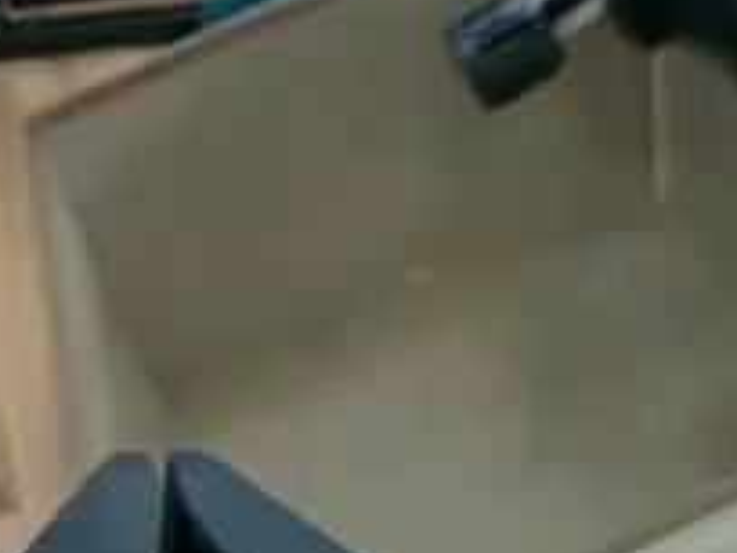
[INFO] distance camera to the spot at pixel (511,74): 17.9 inches
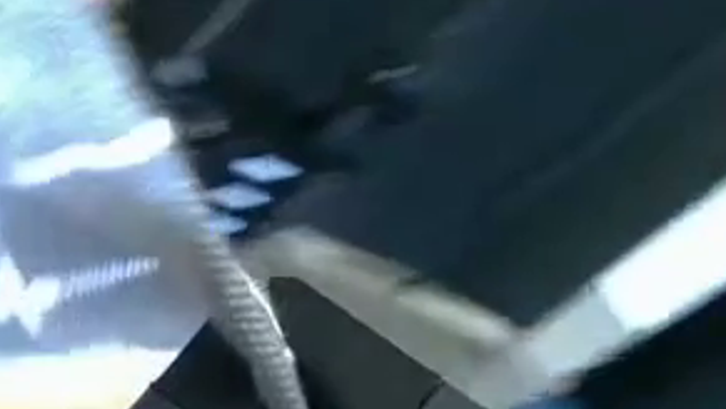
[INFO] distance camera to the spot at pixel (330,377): 3.1 inches
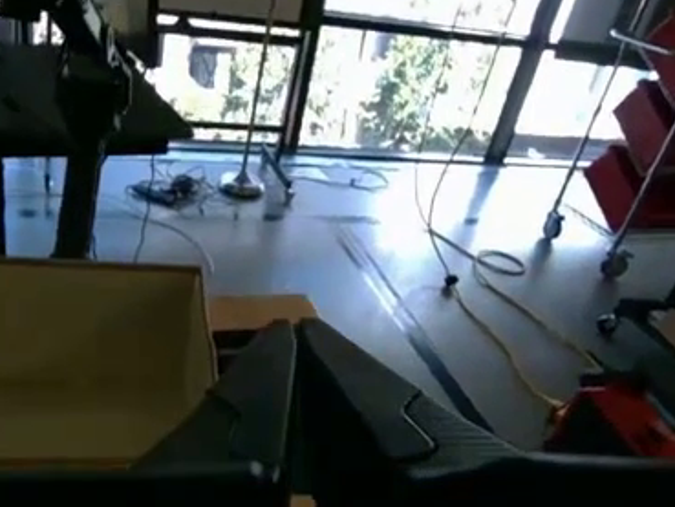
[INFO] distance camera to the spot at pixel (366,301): 104.9 inches
